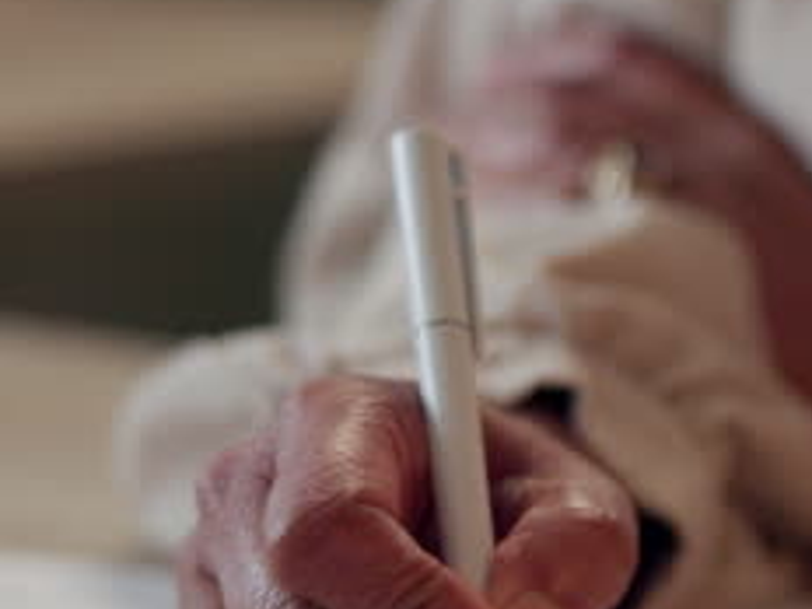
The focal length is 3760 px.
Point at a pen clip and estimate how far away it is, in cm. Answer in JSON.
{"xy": [467, 246], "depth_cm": 71.0}
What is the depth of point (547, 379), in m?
0.74
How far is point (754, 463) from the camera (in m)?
0.79
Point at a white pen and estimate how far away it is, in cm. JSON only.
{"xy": [456, 411], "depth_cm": 66.6}
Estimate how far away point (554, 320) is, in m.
0.77
